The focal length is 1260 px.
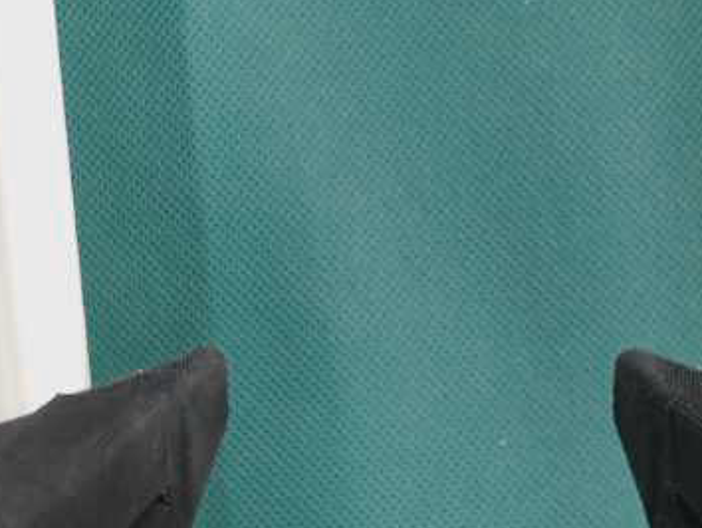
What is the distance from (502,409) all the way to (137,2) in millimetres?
99

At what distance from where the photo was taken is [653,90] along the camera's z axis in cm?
22.6

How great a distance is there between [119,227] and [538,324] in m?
0.077

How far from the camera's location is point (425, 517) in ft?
0.736

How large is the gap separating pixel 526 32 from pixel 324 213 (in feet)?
0.159

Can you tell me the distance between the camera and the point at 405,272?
0.227 metres

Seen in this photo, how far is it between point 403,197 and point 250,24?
42 millimetres

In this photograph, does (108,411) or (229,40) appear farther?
(229,40)

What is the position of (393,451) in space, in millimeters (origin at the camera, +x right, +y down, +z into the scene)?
(8, 34, 225)

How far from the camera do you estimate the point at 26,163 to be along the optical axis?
18.7 centimetres

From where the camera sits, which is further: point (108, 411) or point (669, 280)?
point (669, 280)

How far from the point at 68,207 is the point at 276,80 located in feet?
0.184

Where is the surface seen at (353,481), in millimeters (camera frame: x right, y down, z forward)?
(1, 39, 225)

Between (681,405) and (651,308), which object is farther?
(651,308)

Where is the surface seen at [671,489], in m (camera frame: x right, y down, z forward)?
(0.036, 0.025, 0.139)

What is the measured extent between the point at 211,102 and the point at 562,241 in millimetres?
68

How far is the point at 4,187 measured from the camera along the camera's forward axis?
0.614 feet

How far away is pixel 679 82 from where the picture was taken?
0.226m

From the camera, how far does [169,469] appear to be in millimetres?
144

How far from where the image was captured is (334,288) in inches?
8.95

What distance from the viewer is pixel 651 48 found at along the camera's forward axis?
0.226 metres
